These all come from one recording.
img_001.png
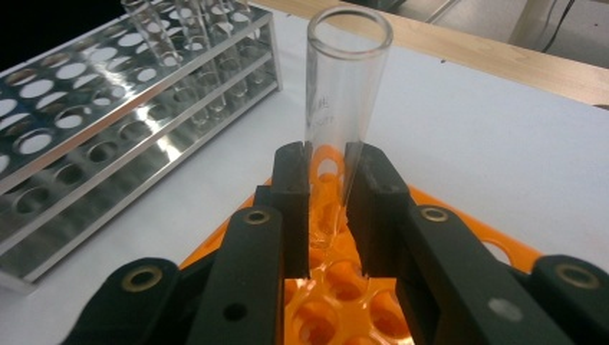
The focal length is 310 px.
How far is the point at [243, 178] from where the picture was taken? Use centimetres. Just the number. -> 23.6
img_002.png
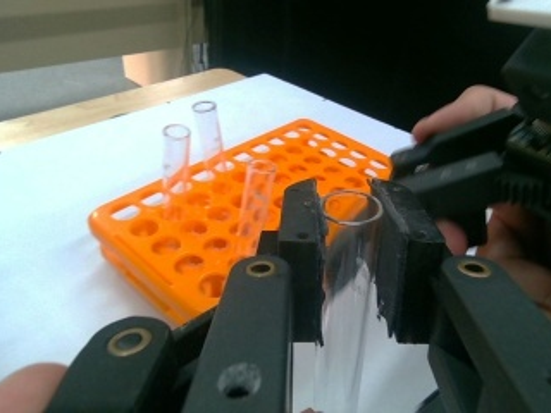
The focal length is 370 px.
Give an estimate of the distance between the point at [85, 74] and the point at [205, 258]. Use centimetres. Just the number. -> 245.8
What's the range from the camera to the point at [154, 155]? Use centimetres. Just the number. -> 40.6
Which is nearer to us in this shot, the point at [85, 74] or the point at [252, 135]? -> point at [252, 135]
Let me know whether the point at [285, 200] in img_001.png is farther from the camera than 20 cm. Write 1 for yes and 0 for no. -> 0
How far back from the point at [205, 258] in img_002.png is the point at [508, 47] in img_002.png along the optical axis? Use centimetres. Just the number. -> 64.5
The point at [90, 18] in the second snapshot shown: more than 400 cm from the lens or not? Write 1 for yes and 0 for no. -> 0
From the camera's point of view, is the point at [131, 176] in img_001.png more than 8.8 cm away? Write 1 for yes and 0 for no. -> 1
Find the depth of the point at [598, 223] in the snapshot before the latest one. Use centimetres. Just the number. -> 19.4
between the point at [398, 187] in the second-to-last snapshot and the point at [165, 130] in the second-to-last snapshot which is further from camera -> point at [165, 130] in the second-to-last snapshot
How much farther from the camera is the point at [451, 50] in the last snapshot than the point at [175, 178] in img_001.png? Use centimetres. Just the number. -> 73.5
